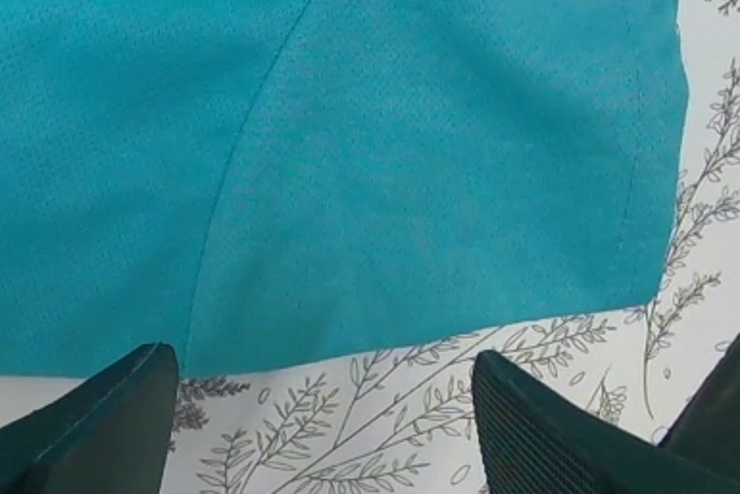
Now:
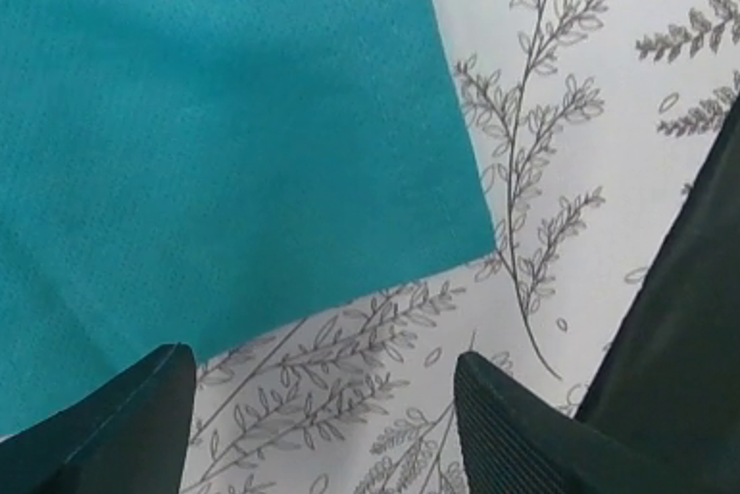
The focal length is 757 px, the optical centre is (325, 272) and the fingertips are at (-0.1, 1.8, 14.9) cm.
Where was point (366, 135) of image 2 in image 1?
[615, 191]
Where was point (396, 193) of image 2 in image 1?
[613, 240]
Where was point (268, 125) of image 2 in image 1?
[550, 166]
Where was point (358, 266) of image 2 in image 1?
[562, 291]
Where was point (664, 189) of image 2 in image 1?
out of view
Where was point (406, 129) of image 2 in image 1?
[642, 194]
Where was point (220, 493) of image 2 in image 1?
[385, 464]
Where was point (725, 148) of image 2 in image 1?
out of view
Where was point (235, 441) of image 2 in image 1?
[416, 419]
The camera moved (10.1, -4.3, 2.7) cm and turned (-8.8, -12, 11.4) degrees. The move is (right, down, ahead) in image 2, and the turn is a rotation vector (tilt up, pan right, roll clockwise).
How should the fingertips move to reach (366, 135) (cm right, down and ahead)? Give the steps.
Same point in image 1: (615, 191)
Lens distortion: small
With the camera's turn undone = (615, 191) rotated by (8.8, 12, -11.4) degrees = (792, -28)
Disparity in x = 792 - 366 = 426 px
Pixels from centre = 792 - 325 = 467 px
Depth = (focal length · move right - pixels from centre · move ahead) / disparity = (757 · 10.1 - 467 · 2.7) / 426 = (7645.7 - 1260.9) / 426 = 6384.8 / 426 = 15.0 cm
Right of the camera = (x - centre x) · depth / focal length = (366 - 325) · 15.0 / 757 = 0.8 cm
Down from the camera = (y - centre y) · depth / focal length = (135 - 272) · 15.0 / 757 = -2.7 cm
Offset = (right, down, depth) - fingertips = (0.8, -2.7, 15.0) - (-0.1, 1.8, 14.9) = (0.9, -4.5, 0.1) cm
Between the fingers? no
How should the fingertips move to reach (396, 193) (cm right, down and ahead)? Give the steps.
Same point in image 1: (613, 240)
Lens distortion: small
With the camera's turn undone = (613, 240) rotated by (8.8, 12, -11.4) degrees = (797, 30)
Disparity in x = 797 - 396 = 401 px
Pixels from centre = 797 - 325 = 472 px
Depth = (focal length · move right - pixels from centre · move ahead) / disparity = (757 · 10.1 - 472 · 2.7) / 401 = (7645.7 - 1274.4) / 401 = 6371.3 / 401 = 15.9 cm
Right of the camera = (x - centre x) · depth / focal length = (396 - 325) · 15.9 / 757 = 1.5 cm
Down from the camera = (y - centre y) · depth / focal length = (193 - 272) · 15.9 / 757 = -1.7 cm
Offset = (right, down, depth) - fingertips = (1.5, -1.7, 15.9) - (-0.1, 1.8, 14.9) = (1.6, -3.5, 1.0) cm
Between the fingers? no
